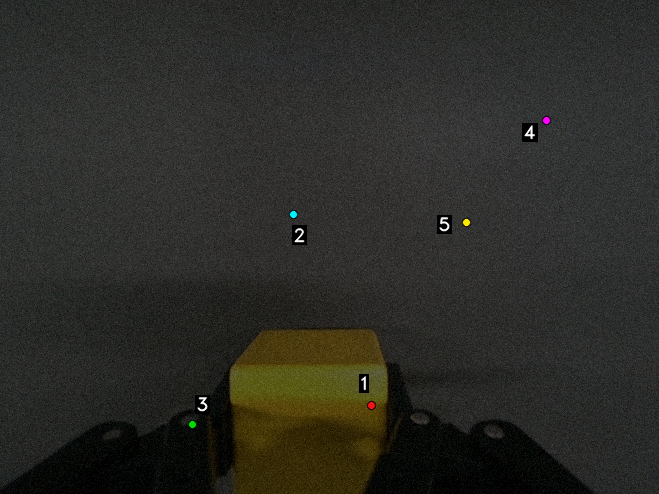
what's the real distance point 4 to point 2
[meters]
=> roughly 0.126 m
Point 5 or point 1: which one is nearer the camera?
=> point 1
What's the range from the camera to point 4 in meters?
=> roughly 0.184 m
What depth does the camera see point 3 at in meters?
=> roughly 0.114 m
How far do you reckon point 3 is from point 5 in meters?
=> roughly 0.142 m
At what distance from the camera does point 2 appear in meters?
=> roughly 0.185 m
